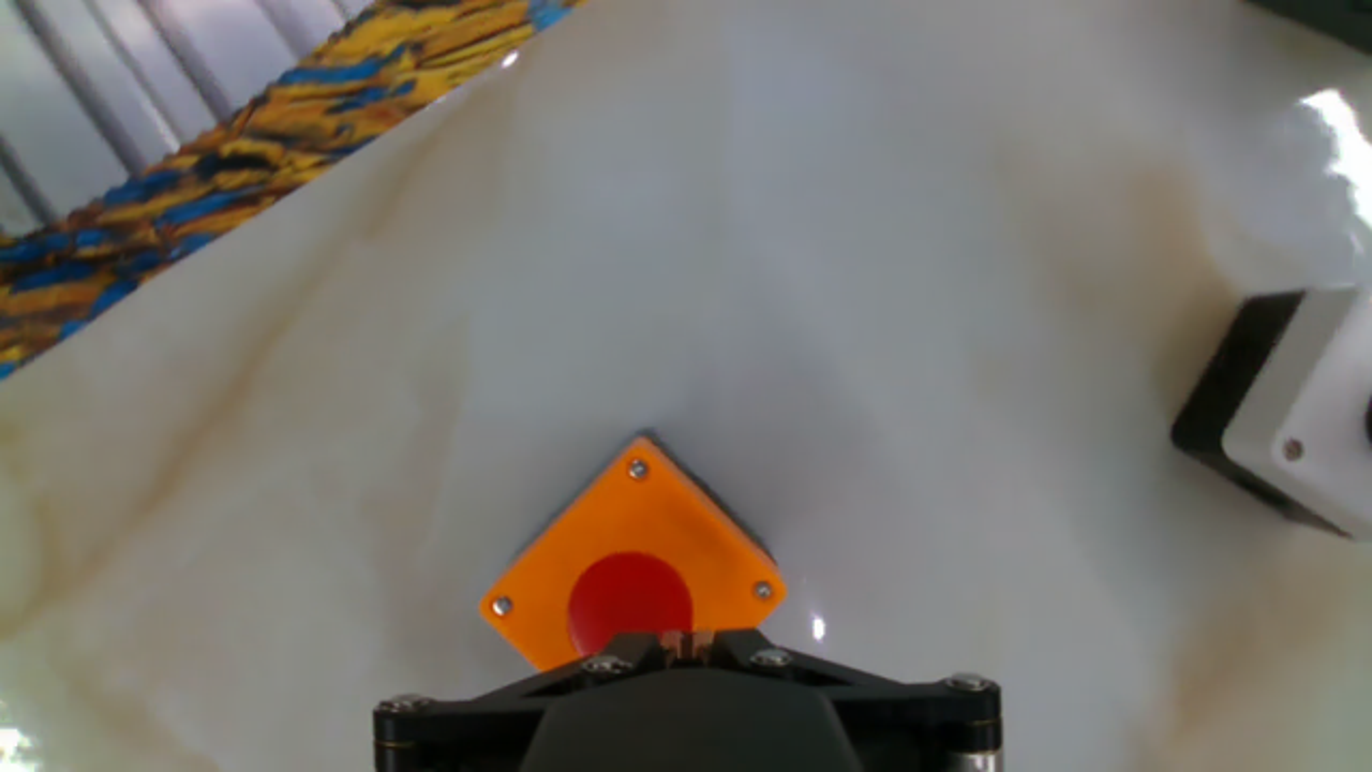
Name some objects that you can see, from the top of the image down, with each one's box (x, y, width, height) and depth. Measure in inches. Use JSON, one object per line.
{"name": "colorful patterned fabric", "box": [0, 0, 579, 380], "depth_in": 14.9}
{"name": "orange box with red button", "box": [480, 435, 307, 234], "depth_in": 12.7}

